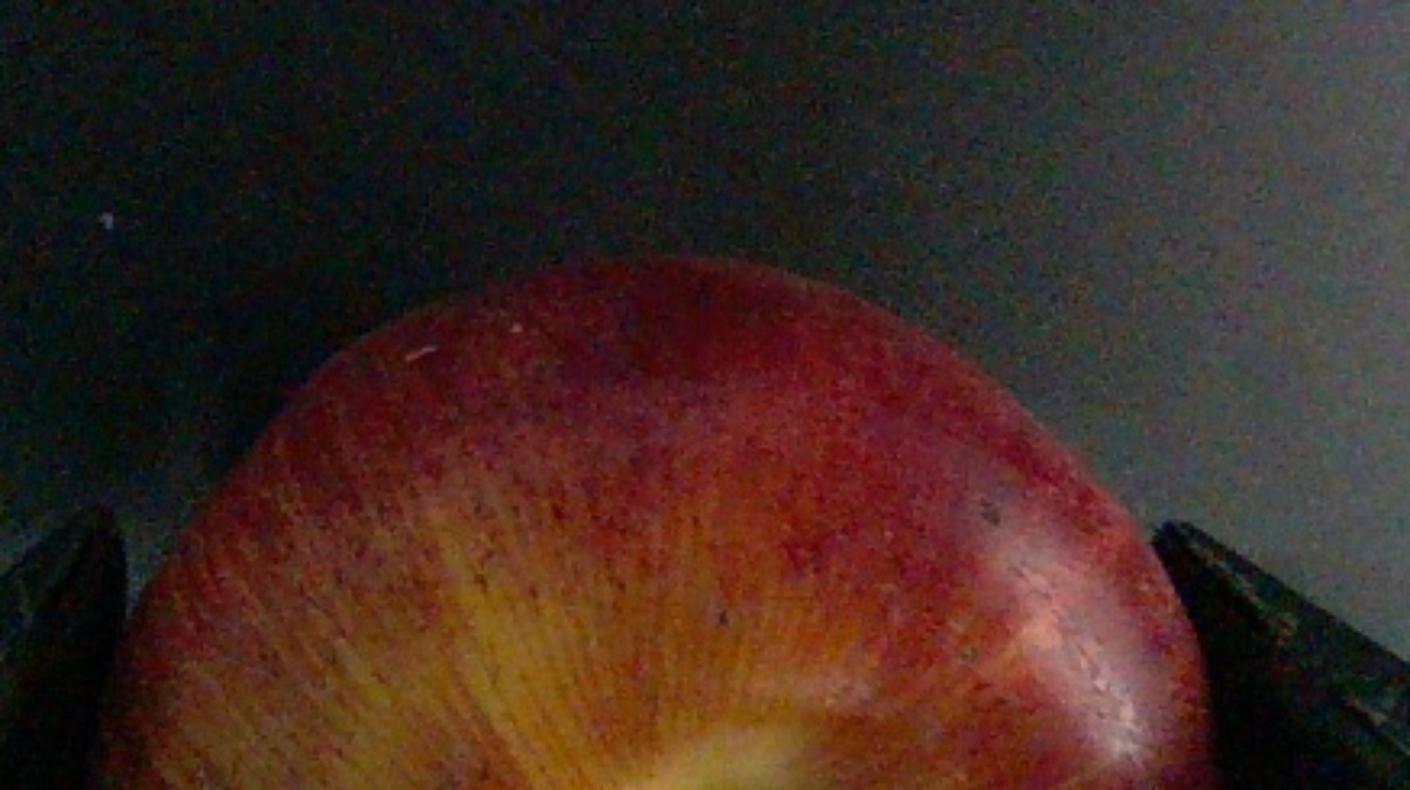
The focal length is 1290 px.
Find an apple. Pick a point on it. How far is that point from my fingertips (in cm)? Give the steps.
Where the fingertips would meet: at (627, 561), depth ≈ 10.0 cm
Apple: at (656, 582), depth ≈ 7.2 cm
Ahead = object depth − fingertip depth = 7.2 − 10.0 = -2.8 cm
Right of the fingertips ≈ -0.1 cm
Down from the fingertips ≈ -0.5 cm
Distance = √(ahead² + right² + down²) = √((-2.8)² + (-0.1)² + (-0.5)²) = 2.8 cm
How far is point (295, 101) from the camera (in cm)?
11.9
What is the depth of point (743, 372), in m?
0.077
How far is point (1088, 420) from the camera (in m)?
0.130
